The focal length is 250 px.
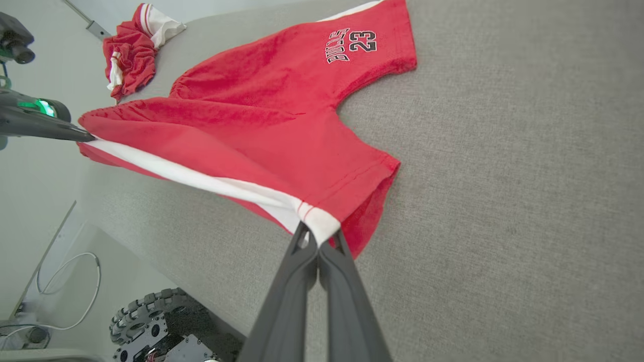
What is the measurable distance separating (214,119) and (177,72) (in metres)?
0.248

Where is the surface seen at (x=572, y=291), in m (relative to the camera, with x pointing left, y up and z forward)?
(-0.160, -0.070, 0.149)

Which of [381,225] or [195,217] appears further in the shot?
[195,217]

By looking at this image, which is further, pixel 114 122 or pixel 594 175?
pixel 114 122

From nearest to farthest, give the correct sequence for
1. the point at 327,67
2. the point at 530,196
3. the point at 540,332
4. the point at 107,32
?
the point at 540,332
the point at 530,196
the point at 327,67
the point at 107,32

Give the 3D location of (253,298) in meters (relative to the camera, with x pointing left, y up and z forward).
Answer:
(0.063, -0.112, 0.235)

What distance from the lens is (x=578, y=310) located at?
0.476ft

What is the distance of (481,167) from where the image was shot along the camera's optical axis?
0.196 meters

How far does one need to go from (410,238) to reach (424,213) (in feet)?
0.074

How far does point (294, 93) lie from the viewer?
0.289 metres

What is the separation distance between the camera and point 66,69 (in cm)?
86.3

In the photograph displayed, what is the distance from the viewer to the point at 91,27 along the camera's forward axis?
898 mm

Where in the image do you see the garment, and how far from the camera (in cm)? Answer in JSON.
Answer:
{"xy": [251, 130], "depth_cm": 27.3}

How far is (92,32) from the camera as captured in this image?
90.7 centimetres

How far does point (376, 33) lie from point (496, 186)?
212 mm

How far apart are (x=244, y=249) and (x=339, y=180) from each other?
0.127 meters

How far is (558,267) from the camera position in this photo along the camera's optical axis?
15.6 cm

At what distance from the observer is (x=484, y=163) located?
196mm
